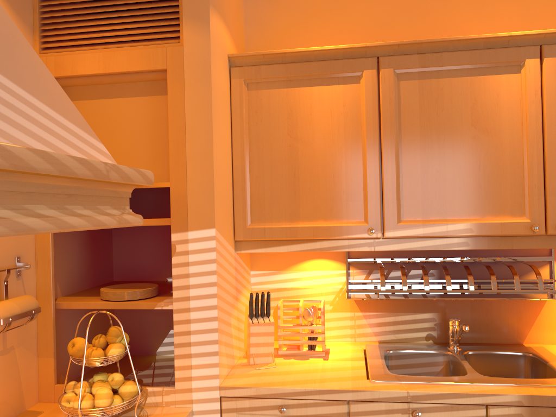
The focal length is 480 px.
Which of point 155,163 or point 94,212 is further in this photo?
point 155,163

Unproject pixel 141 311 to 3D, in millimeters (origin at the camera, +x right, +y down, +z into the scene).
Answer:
(-672, 511, 2380)

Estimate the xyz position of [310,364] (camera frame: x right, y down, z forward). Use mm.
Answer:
(131, 621, 1921)

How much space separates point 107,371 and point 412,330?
1.38 meters

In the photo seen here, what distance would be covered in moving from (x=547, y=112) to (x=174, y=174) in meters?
1.40

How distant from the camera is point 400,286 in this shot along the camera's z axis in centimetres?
219

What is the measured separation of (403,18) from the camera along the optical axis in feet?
7.22

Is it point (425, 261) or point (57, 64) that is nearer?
point (57, 64)

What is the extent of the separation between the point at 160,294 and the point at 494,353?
1406mm

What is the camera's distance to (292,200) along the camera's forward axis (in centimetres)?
195

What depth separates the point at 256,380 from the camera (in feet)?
5.75

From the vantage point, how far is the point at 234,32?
2086 millimetres

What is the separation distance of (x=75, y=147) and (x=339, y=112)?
1.19m

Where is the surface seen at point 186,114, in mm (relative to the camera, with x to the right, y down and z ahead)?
(-328, -335, 1724)

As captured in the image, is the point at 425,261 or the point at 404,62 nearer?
the point at 404,62

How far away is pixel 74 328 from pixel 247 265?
2.58 ft

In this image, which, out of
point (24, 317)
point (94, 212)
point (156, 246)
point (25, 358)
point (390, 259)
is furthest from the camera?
point (156, 246)

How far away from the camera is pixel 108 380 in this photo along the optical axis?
5.16 ft

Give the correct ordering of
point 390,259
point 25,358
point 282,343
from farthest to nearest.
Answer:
1. point 390,259
2. point 282,343
3. point 25,358

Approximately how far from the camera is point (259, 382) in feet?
5.68

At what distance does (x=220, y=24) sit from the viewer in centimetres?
185

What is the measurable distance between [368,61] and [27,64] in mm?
1301

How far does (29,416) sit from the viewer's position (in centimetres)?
168
